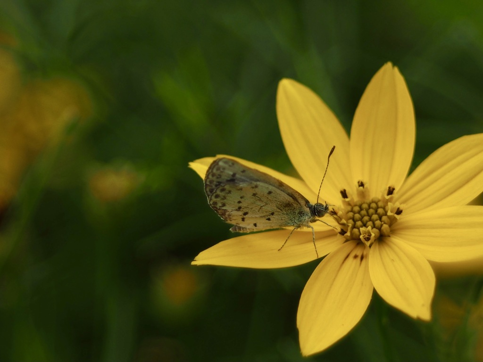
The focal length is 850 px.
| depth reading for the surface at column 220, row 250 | 10.0 cm |
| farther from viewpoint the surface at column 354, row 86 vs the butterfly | The surface at column 354, row 86 |
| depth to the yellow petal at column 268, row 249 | 10.2 cm |
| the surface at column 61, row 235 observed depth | 14.5 cm |
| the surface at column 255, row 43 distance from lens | 15.2 cm |
